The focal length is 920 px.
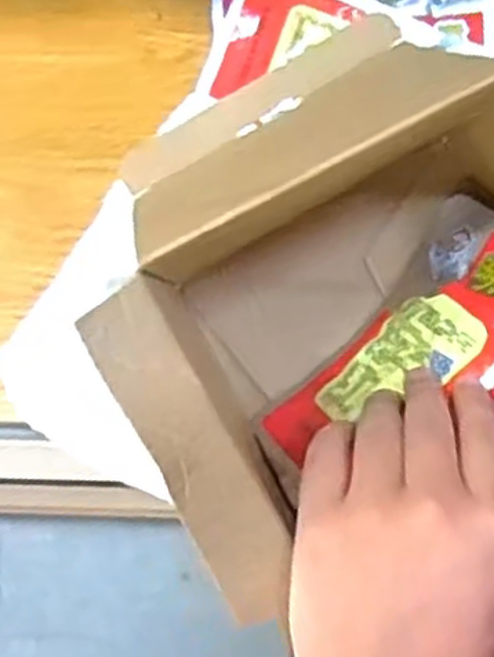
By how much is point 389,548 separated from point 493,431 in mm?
66

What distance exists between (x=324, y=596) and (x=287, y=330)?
0.554 ft

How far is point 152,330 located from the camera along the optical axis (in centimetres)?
30.9

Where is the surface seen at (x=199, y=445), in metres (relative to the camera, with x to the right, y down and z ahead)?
(-0.015, 0.038, 0.306)

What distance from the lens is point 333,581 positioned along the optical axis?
29.7cm

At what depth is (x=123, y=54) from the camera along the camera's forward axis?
0.499 m

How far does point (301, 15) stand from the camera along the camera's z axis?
0.467 m

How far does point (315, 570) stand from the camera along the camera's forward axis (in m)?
0.301

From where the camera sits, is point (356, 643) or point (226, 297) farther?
point (226, 297)

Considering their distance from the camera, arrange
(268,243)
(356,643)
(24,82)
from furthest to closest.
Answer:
1. (24,82)
2. (268,243)
3. (356,643)

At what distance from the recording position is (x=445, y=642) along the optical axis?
11.16 inches

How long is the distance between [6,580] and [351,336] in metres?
1.046

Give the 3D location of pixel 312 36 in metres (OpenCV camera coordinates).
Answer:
(0.034, -0.147, 0.466)

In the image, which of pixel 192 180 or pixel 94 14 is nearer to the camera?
pixel 192 180

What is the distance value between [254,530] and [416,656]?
65 millimetres

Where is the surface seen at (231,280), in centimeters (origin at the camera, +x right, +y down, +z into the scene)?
(-0.7, -2.3, 44.5)

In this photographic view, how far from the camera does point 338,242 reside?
1.460 ft

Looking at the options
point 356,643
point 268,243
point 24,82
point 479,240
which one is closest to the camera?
point 356,643

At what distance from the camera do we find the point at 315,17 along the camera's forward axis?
1.525 ft

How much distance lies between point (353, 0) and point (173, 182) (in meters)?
0.130

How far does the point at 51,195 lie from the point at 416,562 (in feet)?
0.962

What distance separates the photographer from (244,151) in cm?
43.2

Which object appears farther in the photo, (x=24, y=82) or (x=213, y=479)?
(x=24, y=82)
